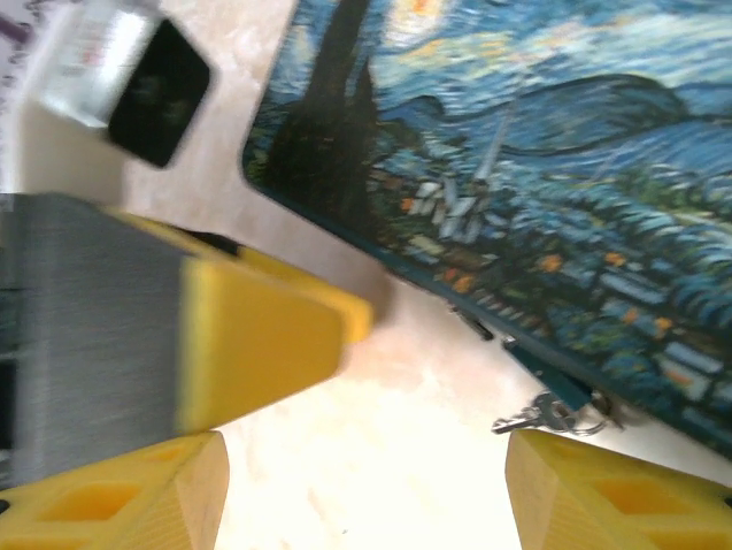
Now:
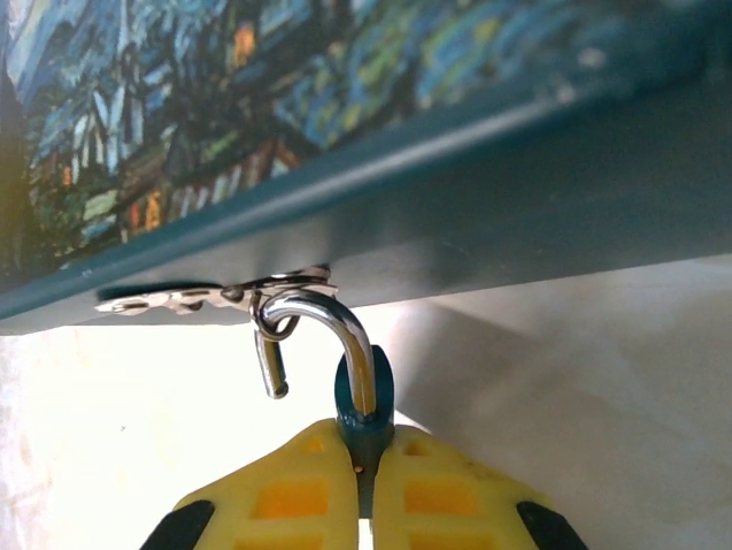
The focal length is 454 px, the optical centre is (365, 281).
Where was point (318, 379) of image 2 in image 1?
hidden
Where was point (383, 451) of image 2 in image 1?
on the gripper
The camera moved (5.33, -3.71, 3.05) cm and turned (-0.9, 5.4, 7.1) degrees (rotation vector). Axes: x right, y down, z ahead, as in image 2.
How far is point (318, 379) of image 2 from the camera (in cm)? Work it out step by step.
Match in image 1: hidden, so can't triangulate
Depth ≈ 13.2 cm
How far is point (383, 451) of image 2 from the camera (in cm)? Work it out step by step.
Match in image 1: it moves with the camera, so can't triangulate
Depth ≈ 8.1 cm
